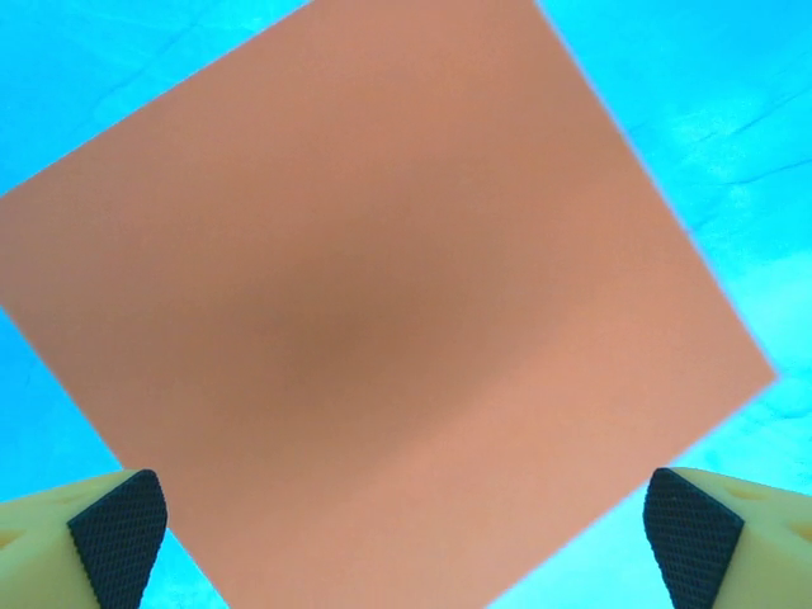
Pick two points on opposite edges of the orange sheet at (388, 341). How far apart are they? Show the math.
Physical span ≈ 18.6 cm
Endpoints: (211, 67), (534, 565)
Apparent span = √((534 − 211)² + (565 − 67)²) = 594 px
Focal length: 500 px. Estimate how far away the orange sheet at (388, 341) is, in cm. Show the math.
Depth = focal length × physical span ÷ apparent span = 500 × 18.6 ÷ 594 = 15.7 cm
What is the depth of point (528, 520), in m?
0.160
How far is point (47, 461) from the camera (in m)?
0.146
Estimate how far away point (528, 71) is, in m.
0.159
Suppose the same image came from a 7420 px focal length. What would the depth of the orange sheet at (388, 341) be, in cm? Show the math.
Depth = focal length × physical span ÷ apparent span = 7420 × 18.6 ÷ 594 = 232.3 cm
